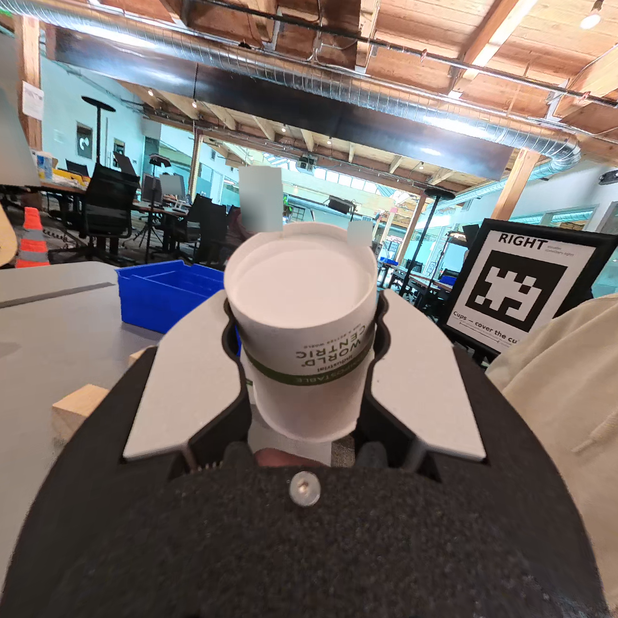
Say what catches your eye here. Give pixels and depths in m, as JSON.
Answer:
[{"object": "pale wooden cube", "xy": [78, 406], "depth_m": 0.253}, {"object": "inverted white paper cup", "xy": [301, 321], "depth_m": 0.095}, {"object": "bench", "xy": [60, 321], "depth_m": 0.447}]

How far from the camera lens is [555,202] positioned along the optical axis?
388.4 centimetres

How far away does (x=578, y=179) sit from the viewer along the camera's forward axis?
3583 millimetres

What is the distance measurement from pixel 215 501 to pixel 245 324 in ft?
0.20

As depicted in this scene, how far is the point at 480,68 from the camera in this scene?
8.591 feet

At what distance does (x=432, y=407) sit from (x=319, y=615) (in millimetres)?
48

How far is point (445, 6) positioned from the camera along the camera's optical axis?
2.51 meters

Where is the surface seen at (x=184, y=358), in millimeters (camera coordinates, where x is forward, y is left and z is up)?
(83, 40, -16)

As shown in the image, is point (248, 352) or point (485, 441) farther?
point (248, 352)

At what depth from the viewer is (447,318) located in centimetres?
72.0

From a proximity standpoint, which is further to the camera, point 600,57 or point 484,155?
point 484,155

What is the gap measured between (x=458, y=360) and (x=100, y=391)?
1.117 ft

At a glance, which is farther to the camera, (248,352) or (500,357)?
(500,357)

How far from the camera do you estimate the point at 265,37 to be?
3312 millimetres

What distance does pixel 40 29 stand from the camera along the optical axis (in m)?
3.95

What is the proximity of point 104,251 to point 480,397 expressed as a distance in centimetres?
375.0

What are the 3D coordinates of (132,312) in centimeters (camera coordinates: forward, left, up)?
(48.6, 33.0, -0.7)

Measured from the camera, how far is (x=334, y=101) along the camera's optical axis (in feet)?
11.80
